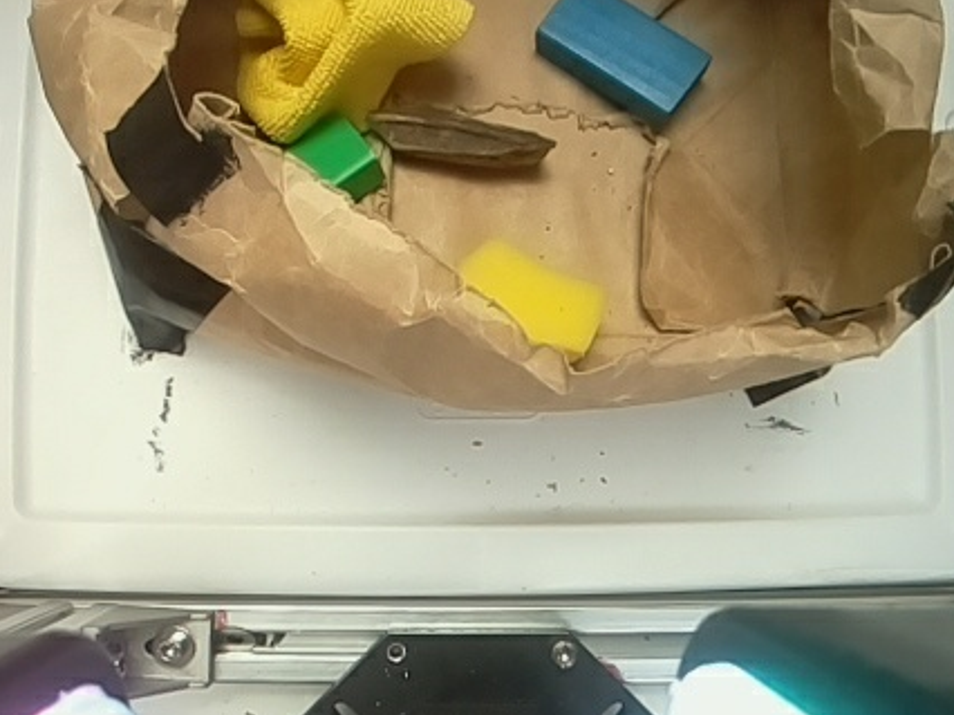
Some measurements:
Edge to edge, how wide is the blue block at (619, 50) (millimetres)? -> 33
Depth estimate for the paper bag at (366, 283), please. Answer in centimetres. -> 16.4
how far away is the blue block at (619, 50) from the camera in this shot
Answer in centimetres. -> 27.1
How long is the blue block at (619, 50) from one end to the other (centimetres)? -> 6.2
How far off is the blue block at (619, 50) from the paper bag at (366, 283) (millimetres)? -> 178
